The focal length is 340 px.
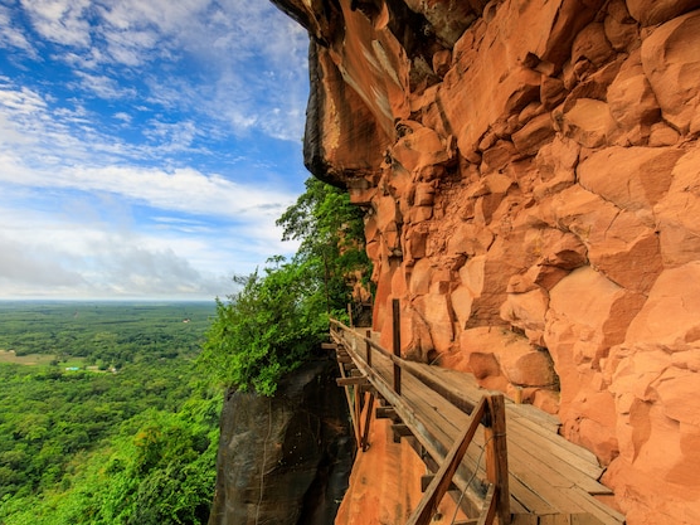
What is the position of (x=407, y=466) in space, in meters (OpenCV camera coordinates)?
(0.96, 3.40, 5.68)

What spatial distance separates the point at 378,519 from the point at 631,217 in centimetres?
583

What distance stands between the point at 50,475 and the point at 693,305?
36.3 metres

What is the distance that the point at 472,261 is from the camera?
5.99 meters

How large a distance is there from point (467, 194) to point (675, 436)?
464 centimetres

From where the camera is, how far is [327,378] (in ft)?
37.0

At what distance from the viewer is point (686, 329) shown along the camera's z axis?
239 centimetres

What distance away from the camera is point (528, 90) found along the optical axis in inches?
177

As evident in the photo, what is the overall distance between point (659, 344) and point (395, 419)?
3.17 meters

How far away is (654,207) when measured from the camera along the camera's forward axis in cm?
288

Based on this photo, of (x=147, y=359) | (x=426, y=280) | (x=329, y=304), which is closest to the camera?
(x=426, y=280)

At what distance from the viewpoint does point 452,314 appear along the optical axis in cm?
634

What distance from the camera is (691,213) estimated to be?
252cm

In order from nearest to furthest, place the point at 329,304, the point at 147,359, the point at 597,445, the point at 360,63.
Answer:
the point at 597,445 → the point at 360,63 → the point at 329,304 → the point at 147,359

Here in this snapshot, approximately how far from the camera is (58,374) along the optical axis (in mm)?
53723

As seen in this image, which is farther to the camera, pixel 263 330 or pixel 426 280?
pixel 263 330

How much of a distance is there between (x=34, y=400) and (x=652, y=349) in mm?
55411

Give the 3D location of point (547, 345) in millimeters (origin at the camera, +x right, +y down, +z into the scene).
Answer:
(2387, 1003, 4073)

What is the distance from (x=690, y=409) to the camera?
2.22 metres

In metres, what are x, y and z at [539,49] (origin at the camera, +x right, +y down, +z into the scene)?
(2.34, -2.62, 4.15)

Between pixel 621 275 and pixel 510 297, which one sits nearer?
pixel 621 275

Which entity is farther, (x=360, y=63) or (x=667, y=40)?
(x=360, y=63)

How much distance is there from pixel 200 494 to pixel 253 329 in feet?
22.0
